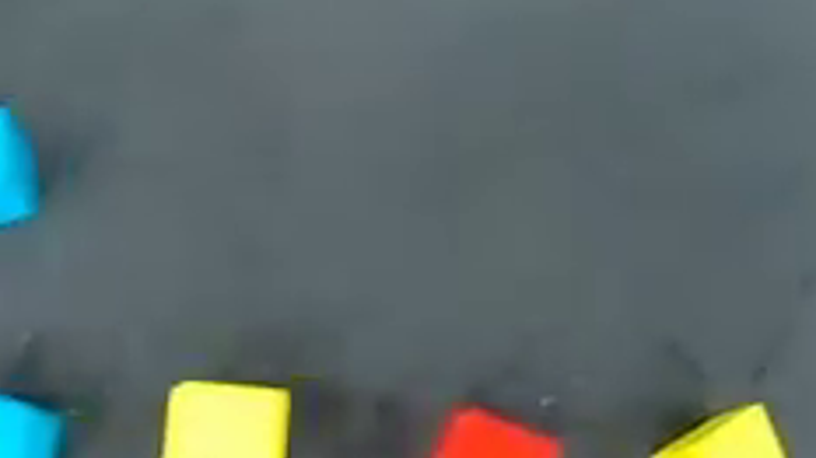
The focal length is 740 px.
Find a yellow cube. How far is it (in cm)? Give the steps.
Position in the image: (225, 428)
Edges: (165, 436), (284, 444)
Span in the image = sqrt((284 - 165)^2 + (444 - 436)^2) = 119 px
True span: about 3.3 cm
Distance from the camera = focal length * true span / span in the image = 740 * 3.3 / 119 = 20.5 cm
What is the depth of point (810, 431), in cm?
21.7
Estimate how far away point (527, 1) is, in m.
0.29
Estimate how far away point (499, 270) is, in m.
0.24
